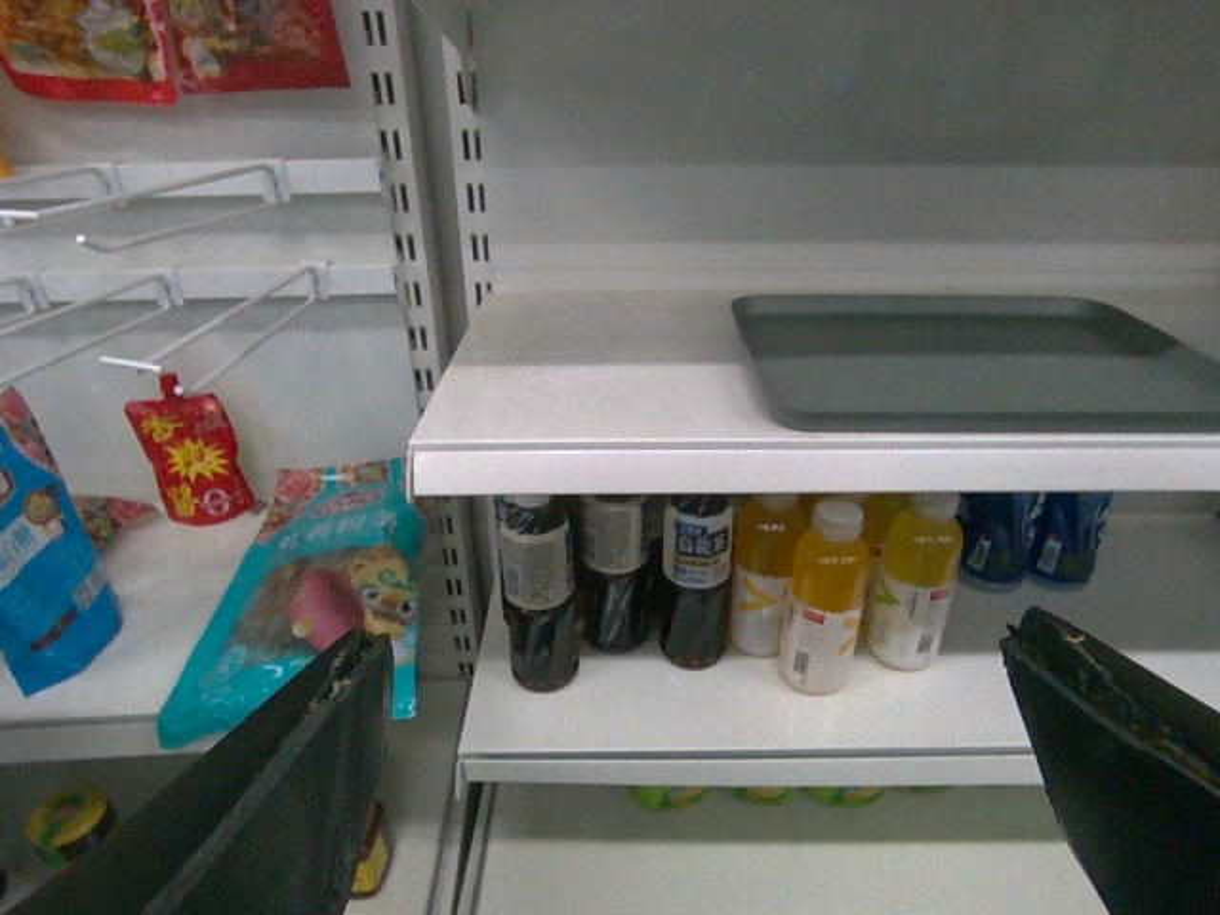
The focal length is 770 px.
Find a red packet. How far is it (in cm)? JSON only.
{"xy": [193, 458], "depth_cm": 84.5}
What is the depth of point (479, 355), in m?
0.654
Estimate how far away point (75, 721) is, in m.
0.631
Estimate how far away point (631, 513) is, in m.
0.688
